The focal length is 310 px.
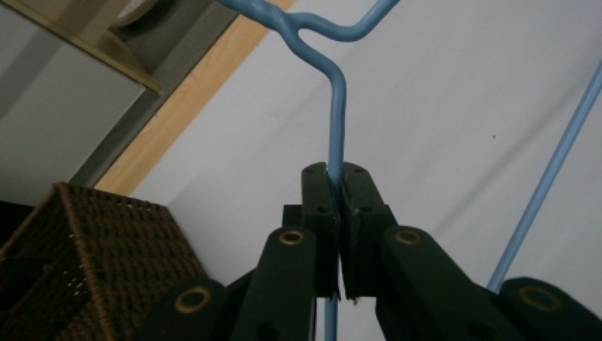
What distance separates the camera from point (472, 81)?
265 millimetres

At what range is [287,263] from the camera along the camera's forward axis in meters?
0.063

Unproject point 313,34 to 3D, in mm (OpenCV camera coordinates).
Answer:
(13, -156, 354)

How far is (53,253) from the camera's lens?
0.309 metres

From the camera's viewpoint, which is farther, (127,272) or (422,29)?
(422,29)

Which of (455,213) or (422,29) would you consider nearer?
(455,213)

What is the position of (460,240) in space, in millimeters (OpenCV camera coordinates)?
(122, 54, 235)

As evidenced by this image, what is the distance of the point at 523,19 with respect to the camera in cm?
26.1

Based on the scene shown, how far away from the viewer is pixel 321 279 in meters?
0.081

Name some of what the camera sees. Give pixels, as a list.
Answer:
- wire (337, 115)

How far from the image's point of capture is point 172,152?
0.395 m

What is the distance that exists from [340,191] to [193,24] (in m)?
1.588

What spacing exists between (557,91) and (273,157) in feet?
0.820

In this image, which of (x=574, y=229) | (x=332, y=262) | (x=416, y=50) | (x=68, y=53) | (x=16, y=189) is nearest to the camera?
(x=332, y=262)

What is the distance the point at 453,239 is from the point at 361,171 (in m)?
0.178

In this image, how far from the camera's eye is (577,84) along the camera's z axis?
232 mm

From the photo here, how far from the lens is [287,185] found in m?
0.312

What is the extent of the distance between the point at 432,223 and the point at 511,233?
0.177 feet
